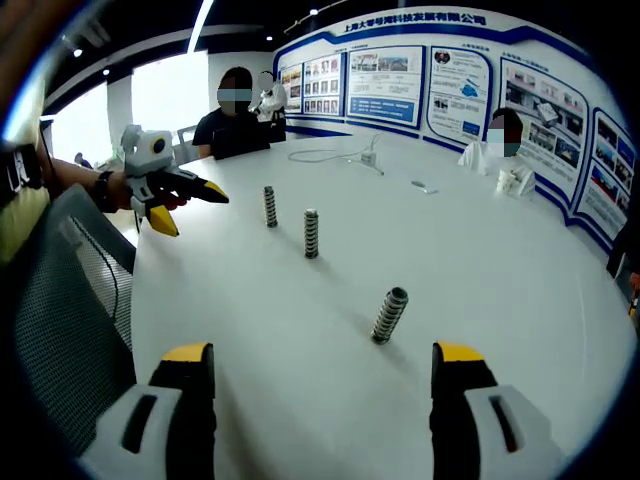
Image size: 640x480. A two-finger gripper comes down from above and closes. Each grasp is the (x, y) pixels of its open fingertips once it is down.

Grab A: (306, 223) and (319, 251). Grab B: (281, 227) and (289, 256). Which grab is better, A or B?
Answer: A

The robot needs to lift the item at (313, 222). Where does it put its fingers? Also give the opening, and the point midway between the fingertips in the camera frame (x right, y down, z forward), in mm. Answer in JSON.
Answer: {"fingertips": [[302, 224], [322, 249]], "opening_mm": 51, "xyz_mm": [-13, -12, 229]}

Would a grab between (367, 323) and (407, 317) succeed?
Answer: Yes

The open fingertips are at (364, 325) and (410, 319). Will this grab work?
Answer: Yes

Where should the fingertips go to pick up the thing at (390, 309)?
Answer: [[365, 309], [410, 329]]

